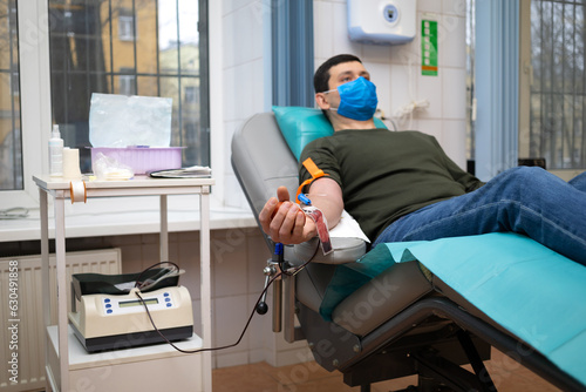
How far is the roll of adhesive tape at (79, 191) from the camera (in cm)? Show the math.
Edge pixels: (78, 180), (78, 202)
Actual span ≈ 5.5 cm
Span in the image = 202 − 180 = 22 px
Focal length ≈ 580 px
Distance = focal length × actual span ÷ span in the image = 580 × 5.5 ÷ 22 = 145.0 cm
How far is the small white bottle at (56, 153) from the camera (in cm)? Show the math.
Edge pixels: (56, 124), (55, 176)
Actual span ≈ 14.6 cm
Span in the image = √((56 − 55)² + (176 − 124)²) = 52 px
Distance = focal length × actual span ÷ span in the image = 580 × 14.6 ÷ 52 = 162.8 cm
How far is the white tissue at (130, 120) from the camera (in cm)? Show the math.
Edge pixels: (88, 119), (171, 123)
Actual span ≈ 24.0 cm
Span in the image = √((171 − 88)² + (123 − 119)²) = 83 px
Distance = focal length × actual span ÷ span in the image = 580 × 24.0 ÷ 83 = 167.7 cm
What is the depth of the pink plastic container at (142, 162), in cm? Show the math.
Edge pixels: (91, 160), (182, 160)
Actual span ≈ 26.0 cm
Span in the image = 182 − 91 = 91 px
Distance = focal length × actual span ÷ span in the image = 580 × 26.0 ÷ 91 = 165.7 cm
